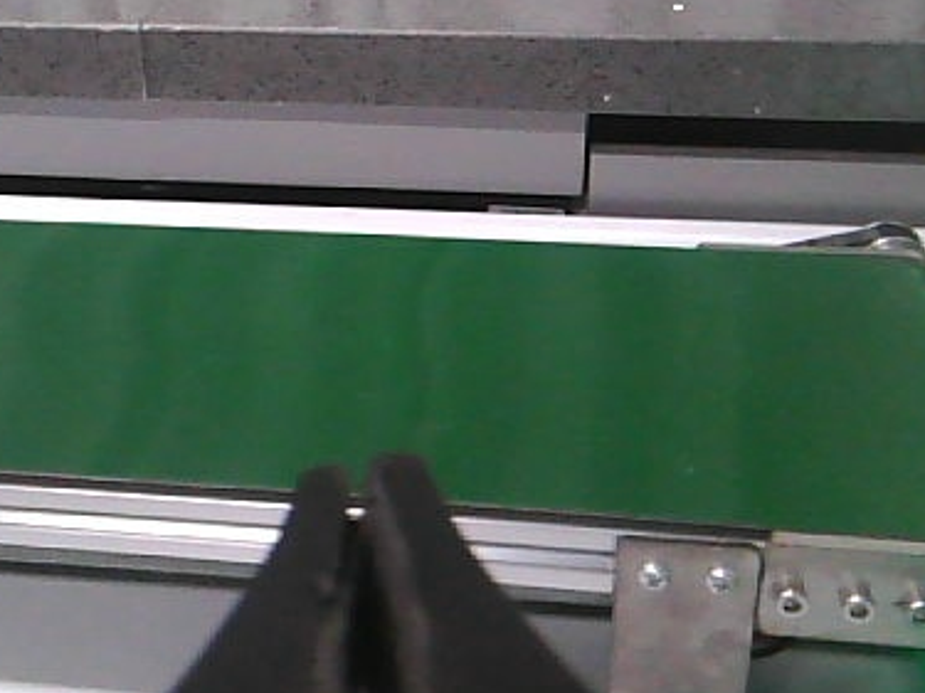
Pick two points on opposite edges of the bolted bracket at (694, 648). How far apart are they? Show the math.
Real size ~ 3.3 cm
Endpoints: (612, 642), (749, 653)
Size in the image = sqrt((749 - 612)**2 + (653 - 642)**2) = 137 px
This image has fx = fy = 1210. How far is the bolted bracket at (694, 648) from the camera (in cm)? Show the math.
Distance from the camera = focal length * real size / size in the image = 1210 * 3.3 / 137 = 29.1 cm
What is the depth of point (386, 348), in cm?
37.3
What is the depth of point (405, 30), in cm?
58.7
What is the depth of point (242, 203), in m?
0.647
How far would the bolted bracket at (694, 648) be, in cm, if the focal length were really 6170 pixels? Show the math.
Distance from the camera = focal length * real size / size in the image = 6170 * 3.3 / 137 = 148.6 cm
